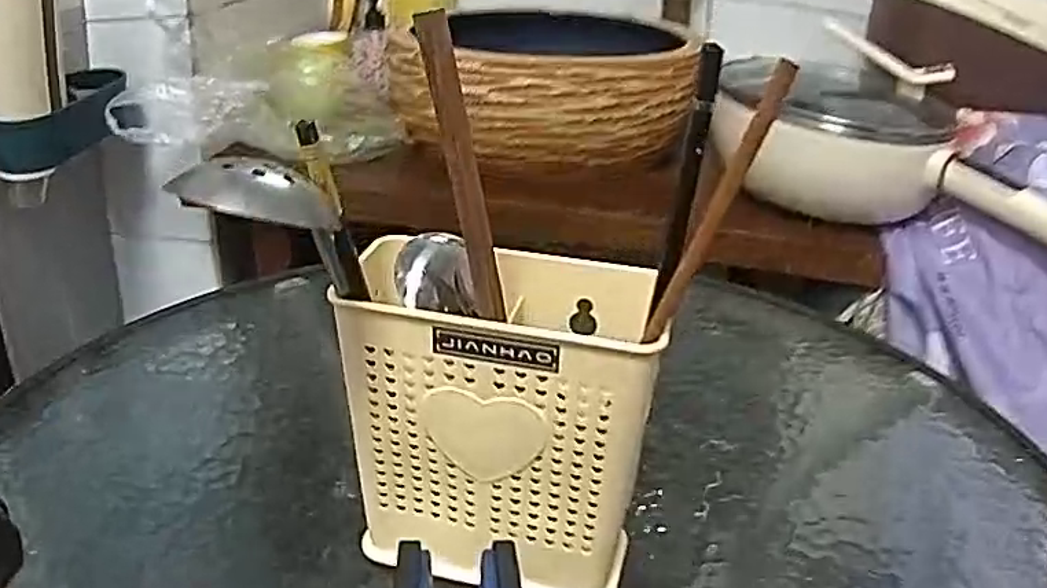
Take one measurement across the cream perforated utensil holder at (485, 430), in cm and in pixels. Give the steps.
True span ≈ 17.0 cm
Opposite edges: (464, 581), (509, 250)
Apparent span = √((509 - 464)² + (581 - 250)²) = 334 px
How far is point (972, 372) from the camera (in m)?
0.71
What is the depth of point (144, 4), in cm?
87.3
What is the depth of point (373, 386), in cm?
37.8
